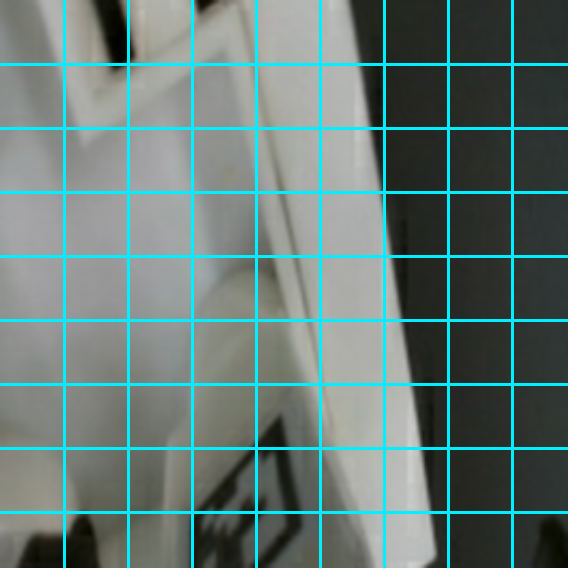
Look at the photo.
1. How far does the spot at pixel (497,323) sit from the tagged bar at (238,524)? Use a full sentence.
The segment joining the tagged bar at (238,524) and the spot at pixel (497,323) has a length of 105mm.
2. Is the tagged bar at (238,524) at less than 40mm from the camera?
nope
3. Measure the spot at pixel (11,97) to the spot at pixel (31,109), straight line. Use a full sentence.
The vector from the spot at pixel (11,97) to the spot at pixel (31,109) has a length of 5mm.
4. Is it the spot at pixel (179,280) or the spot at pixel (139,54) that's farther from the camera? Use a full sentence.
Between the spot at pixel (179,280) and the spot at pixel (139,54), the greater distance from the camera belongs to the spot at pixel (179,280).
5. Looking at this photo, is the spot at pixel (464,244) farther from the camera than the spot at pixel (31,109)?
yep
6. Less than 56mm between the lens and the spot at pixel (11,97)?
nope
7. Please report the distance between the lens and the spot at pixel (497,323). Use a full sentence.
Measured from the camera, the spot at pixel (497,323) is 159mm away.
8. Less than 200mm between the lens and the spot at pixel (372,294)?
yep
